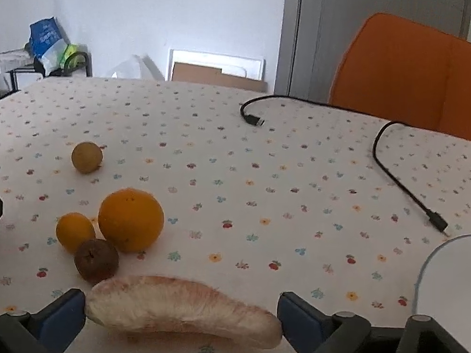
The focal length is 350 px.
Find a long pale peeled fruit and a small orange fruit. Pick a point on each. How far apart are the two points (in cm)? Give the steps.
Long pale peeled fruit: pixel (134, 304), depth: about 11.9 cm
Small orange fruit: pixel (74, 229), depth: about 20.2 cm
Offset in the image plane: about 5.2 cm
Depth offset = 20.2 - 11.9 = 8.3 cm
Straight-line distance = sqrt(offset in the image plane^2 + depth offset^2) = sqrt(5.2^2 + 8.3^2) = 9.8 cm
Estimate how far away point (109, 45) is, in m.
1.67
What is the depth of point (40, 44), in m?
1.53
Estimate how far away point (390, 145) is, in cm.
35.4
